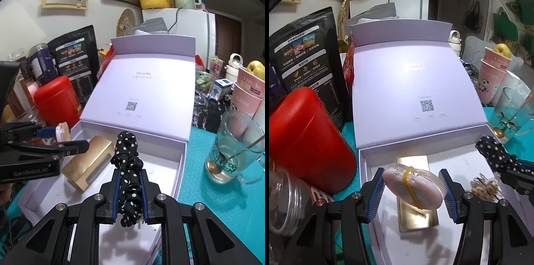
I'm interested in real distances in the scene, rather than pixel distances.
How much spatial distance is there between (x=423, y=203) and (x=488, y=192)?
132 millimetres

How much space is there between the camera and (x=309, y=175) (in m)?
0.118

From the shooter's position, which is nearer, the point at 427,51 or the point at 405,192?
the point at 405,192

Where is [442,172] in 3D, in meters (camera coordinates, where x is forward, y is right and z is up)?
(0.106, 0.037, -0.037)

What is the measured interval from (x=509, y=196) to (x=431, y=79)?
9.78 inches

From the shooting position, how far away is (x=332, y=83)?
19.2 centimetres

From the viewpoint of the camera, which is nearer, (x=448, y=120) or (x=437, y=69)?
(x=448, y=120)

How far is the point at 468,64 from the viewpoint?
50.0 centimetres

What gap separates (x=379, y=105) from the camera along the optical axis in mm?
181

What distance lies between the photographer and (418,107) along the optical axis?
184mm

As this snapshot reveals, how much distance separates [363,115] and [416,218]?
153 millimetres

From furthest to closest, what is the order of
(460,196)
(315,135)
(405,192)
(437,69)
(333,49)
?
(437,69) → (333,49) → (315,135) → (405,192) → (460,196)

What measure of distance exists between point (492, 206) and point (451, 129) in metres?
0.136

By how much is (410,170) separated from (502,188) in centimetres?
19.7

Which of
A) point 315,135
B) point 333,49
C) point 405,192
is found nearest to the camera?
point 405,192

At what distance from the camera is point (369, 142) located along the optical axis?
167 millimetres

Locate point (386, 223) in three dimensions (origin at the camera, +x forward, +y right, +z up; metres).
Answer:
(0.145, -0.024, -0.128)

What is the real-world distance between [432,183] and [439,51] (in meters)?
0.267

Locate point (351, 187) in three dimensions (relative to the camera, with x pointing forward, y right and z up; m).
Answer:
(0.185, -0.084, -0.091)

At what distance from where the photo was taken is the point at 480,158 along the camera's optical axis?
0.670 feet

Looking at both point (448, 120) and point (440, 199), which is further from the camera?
point (448, 120)

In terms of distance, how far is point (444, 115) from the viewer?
0.604 ft

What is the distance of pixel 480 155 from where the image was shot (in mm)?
209
